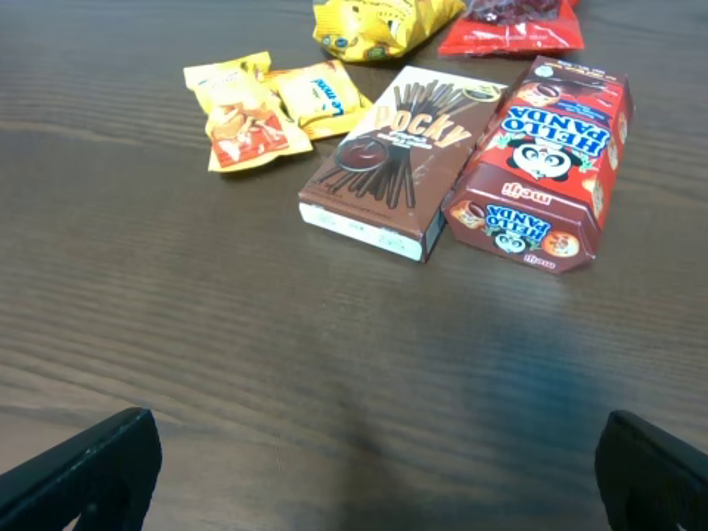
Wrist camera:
Between pixel column 345, row 326 and the Pocky box at column 385, row 155, which is at greater depth? Reply in plain English. The Pocky box at column 385, row 155 sits farther back.
Does the gap between the lens and the Hello Panda box at column 540, row 162 exceed 50 cm? Reply YES or NO. NO
How much more distant than pixel column 81, row 419 is pixel column 696, row 245? Reply in plain English. Something like 3.4 cm.
From where the camera is, is pixel column 421, row 241 the more distant one compared to pixel column 667, row 43? Reply YES or NO. NO
What's the distance from my viewpoint to pixel column 670, row 105? Reply in plain English. 33.6 cm from the camera.
Report the point-to-point distance between the Hello Panda box at column 540, row 162 and the Pocky box at column 385, row 155. Reply in plain English. That's roughly 8.7 cm.
I'd like to know the distance between pixel column 96, row 334 and pixel column 696, row 245. Reply in plain English. ~32.8 cm
Estimate the camera's range to pixel column 96, row 334. Reply in plain English. I'd estimate 25.2 cm.
